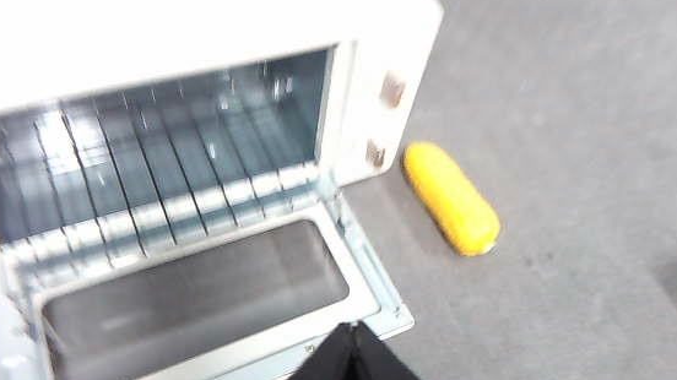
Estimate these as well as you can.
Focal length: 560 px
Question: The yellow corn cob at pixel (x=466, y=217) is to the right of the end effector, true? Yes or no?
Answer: Yes

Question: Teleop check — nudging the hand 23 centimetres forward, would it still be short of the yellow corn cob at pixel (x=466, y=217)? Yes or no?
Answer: Yes

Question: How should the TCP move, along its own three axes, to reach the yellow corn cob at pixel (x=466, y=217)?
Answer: Right by 10.3 centimetres, down by 9.7 centimetres, forward by 37.1 centimetres

